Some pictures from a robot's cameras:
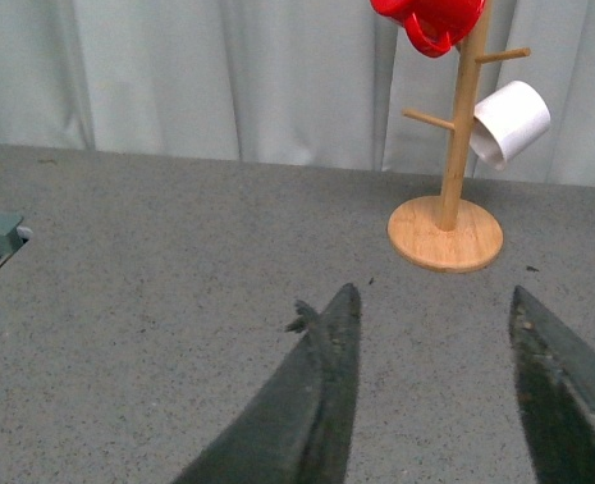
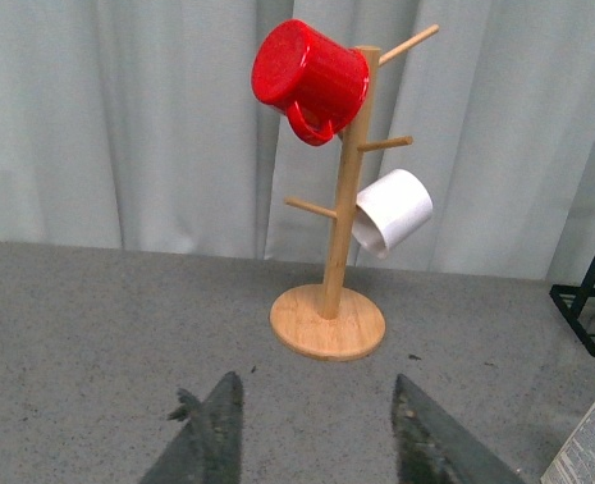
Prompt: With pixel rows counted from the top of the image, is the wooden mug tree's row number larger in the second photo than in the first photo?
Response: yes

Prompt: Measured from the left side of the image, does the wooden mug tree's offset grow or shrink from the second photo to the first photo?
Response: grow

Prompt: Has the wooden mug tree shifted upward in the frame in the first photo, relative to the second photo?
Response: yes

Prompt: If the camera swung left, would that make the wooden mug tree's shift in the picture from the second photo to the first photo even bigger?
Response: yes

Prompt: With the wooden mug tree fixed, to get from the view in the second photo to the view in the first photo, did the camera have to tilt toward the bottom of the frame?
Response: yes

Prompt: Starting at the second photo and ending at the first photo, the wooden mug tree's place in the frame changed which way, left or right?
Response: right

